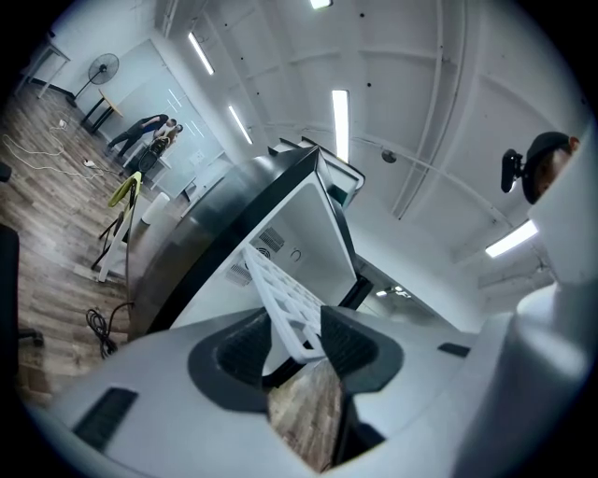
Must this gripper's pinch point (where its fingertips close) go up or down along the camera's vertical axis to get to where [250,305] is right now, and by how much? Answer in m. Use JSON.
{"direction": "down", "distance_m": 0.183}

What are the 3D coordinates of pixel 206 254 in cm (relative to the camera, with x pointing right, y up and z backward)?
(-8.7, -1.6, -12.1)

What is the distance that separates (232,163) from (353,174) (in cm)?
535.0

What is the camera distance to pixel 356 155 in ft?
8.065

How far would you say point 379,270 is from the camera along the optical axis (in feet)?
8.379

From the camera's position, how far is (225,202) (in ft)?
0.582

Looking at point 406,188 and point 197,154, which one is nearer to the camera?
point 406,188

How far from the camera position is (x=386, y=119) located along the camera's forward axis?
5.203 ft

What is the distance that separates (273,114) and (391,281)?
4.931 meters

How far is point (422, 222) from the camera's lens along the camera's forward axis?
2298mm

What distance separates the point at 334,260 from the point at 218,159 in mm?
5223

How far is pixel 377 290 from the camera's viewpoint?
13.181 ft

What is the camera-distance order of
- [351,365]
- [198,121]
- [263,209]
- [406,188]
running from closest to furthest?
[351,365]
[263,209]
[406,188]
[198,121]

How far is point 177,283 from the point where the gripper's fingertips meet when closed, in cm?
13.1

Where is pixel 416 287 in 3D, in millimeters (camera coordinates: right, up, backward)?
(2280, -950, -2183)

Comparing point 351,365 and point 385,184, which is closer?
point 351,365

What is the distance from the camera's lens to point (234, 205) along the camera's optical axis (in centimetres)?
14.9

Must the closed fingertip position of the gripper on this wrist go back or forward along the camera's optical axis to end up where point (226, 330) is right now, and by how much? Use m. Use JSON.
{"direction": "back", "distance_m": 0.044}

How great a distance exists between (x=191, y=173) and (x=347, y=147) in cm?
453.5

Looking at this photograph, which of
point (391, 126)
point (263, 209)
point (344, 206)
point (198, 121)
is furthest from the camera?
point (198, 121)

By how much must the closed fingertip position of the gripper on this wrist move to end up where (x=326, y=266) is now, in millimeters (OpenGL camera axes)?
(89, -45, -367)

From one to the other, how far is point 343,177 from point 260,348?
8.88 inches

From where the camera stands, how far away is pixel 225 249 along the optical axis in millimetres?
131

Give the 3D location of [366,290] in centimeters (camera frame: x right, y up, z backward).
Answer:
(21.0, -16.3, -39.5)

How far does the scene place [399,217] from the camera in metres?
2.627

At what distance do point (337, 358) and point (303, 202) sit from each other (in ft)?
0.688

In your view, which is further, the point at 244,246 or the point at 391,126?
the point at 391,126
